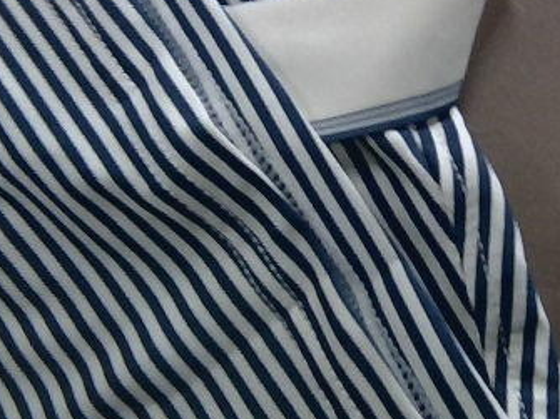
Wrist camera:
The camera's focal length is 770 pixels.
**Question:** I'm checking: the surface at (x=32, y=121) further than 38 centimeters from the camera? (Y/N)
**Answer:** N.

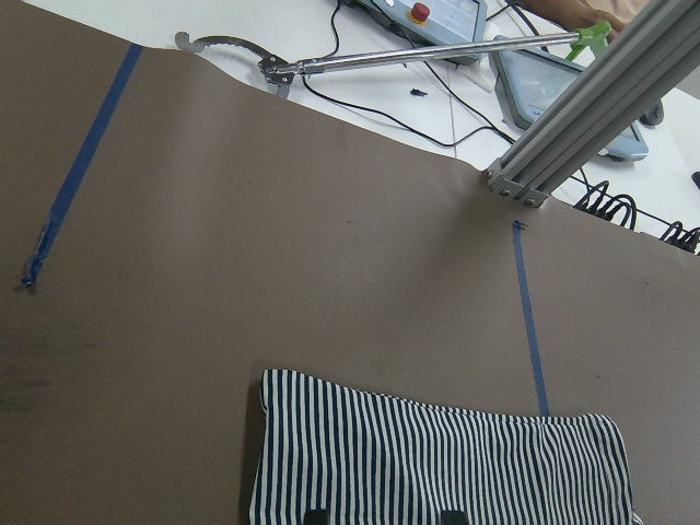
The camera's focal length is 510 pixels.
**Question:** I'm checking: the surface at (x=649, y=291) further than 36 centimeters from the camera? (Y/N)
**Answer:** Y.

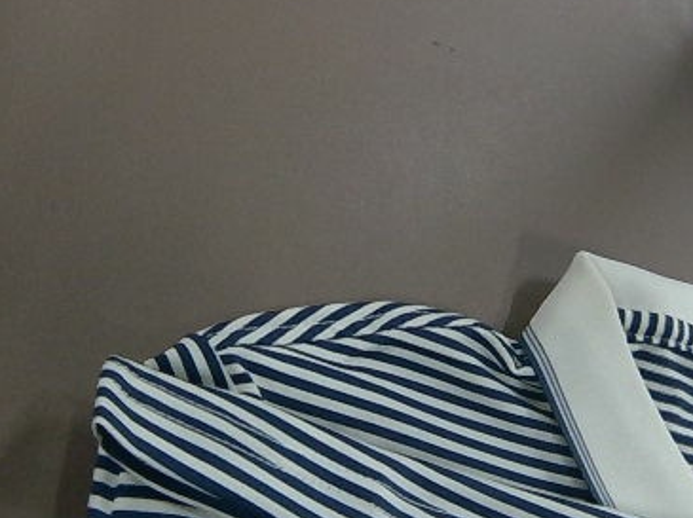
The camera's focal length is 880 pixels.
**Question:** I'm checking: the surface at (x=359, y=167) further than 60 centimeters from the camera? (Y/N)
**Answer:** N.

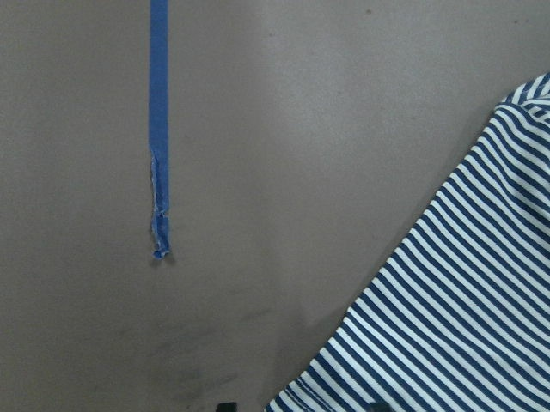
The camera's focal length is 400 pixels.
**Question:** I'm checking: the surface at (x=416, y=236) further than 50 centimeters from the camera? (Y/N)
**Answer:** N.

